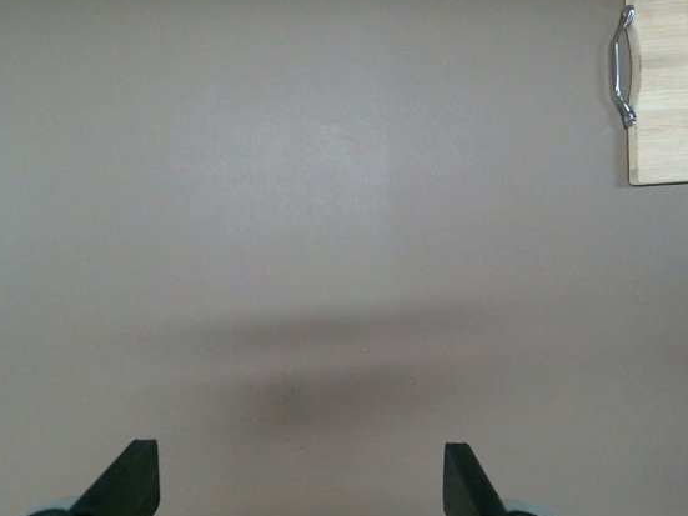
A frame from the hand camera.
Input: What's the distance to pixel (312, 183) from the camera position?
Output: In this image, the depth of pixel (312, 183) is roughly 50.4 cm.
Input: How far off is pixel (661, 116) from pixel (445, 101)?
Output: The actual distance between pixel (445, 101) and pixel (661, 116) is close to 22.4 cm.
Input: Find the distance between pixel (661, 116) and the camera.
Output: Pixel (661, 116) appears at a camera distance of 50.7 cm.
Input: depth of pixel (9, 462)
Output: The estimated depth of pixel (9, 462) from the camera is 50.8 cm.
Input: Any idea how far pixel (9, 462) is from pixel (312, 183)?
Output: A string stretched from pixel (9, 462) to pixel (312, 183) would measure 44.7 cm.
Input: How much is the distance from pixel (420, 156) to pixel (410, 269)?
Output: Pixel (420, 156) and pixel (410, 269) sit about 11.7 cm from each other.
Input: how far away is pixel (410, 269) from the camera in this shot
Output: Pixel (410, 269) appears at a camera distance of 51.1 cm.
